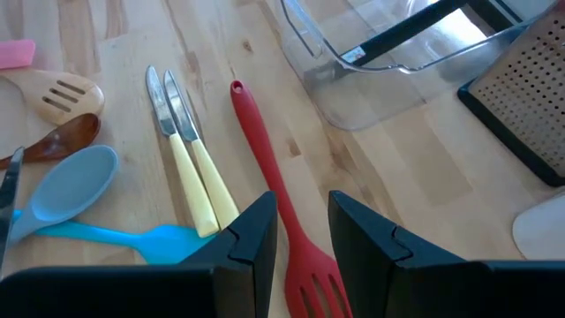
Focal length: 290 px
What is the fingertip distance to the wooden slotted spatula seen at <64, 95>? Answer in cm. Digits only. 34
